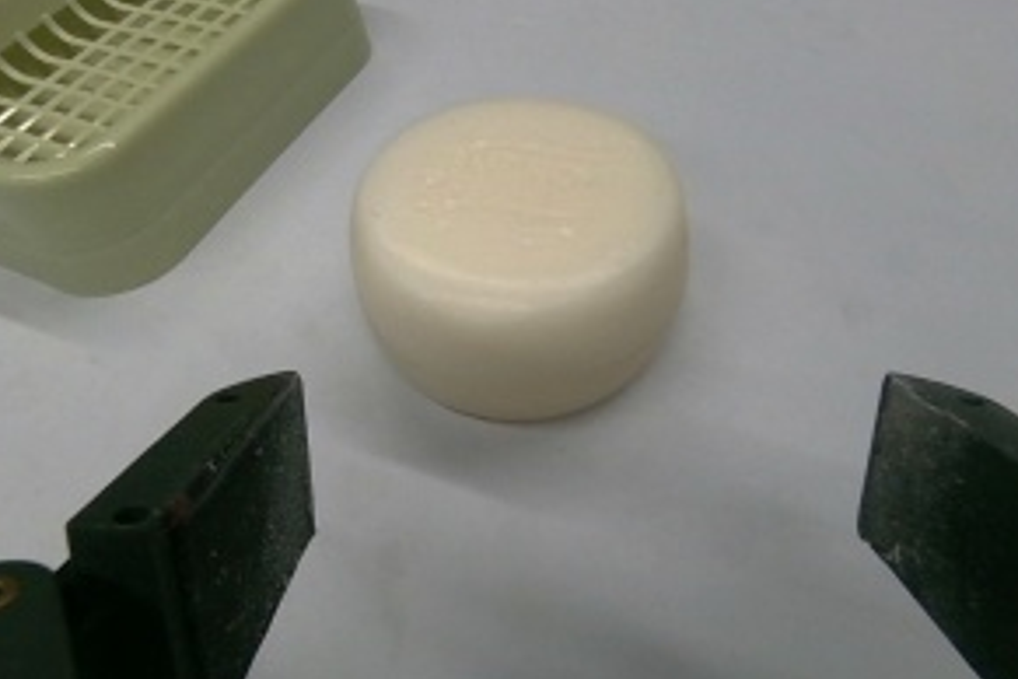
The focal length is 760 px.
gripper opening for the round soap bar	6cm
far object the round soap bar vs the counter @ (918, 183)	the counter
